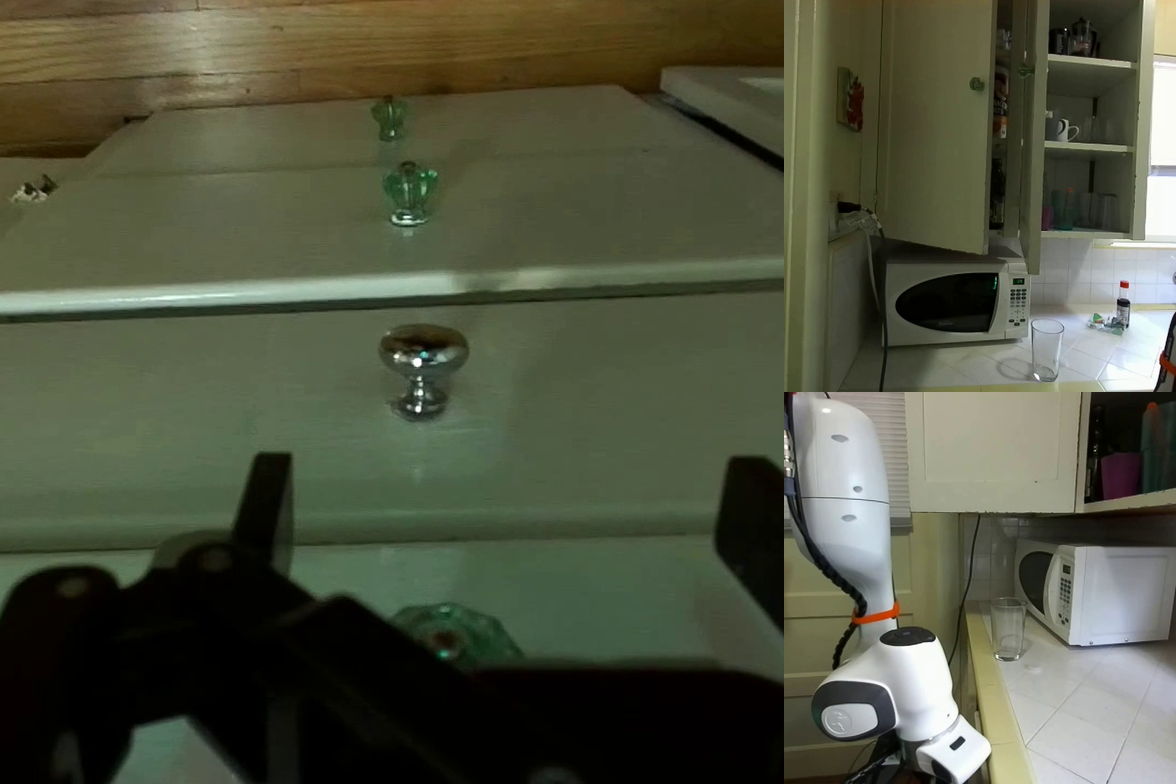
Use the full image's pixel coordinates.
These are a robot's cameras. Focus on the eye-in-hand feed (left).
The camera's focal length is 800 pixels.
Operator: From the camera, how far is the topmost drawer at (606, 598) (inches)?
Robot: Roughly 7.7 in.
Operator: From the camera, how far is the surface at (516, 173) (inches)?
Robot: Roughly 20.3 in.
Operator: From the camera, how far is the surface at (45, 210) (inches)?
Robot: Roughly 19.3 in.
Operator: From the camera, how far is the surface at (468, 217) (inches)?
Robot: Roughly 17.5 in.
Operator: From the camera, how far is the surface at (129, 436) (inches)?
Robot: Roughly 10.8 in.
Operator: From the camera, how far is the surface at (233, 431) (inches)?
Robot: Roughly 10.8 in.
